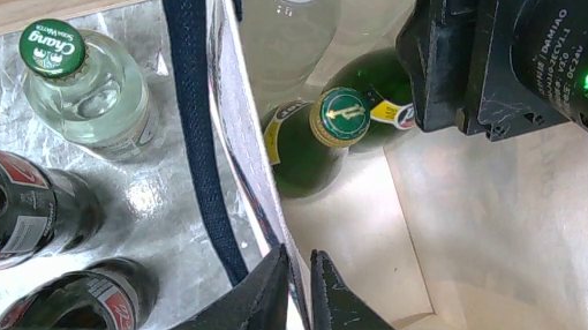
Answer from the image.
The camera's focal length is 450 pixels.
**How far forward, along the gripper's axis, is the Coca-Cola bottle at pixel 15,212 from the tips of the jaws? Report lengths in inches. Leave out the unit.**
1.5

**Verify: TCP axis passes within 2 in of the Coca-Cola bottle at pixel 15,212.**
no

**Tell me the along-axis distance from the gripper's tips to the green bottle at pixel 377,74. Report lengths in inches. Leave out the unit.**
6.5

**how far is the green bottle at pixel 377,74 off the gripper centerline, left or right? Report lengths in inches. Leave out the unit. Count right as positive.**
+1.6

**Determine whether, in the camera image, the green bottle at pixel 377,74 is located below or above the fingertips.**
above

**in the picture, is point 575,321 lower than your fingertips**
yes

